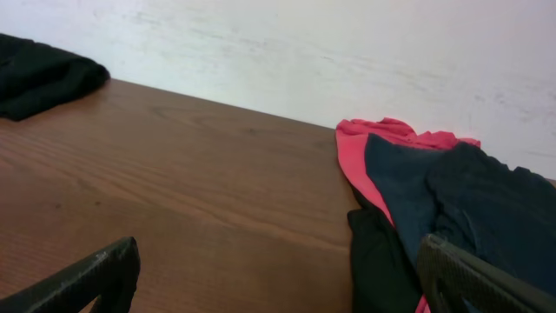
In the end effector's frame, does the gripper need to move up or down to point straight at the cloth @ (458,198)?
Shift down.

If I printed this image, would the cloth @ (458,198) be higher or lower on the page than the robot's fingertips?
The cloth @ (458,198) is higher in the image.

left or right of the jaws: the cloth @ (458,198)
The cloth @ (458,198)? right.

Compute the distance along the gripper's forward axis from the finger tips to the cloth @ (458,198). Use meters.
0.218 meters more.

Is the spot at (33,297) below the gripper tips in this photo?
Yes.

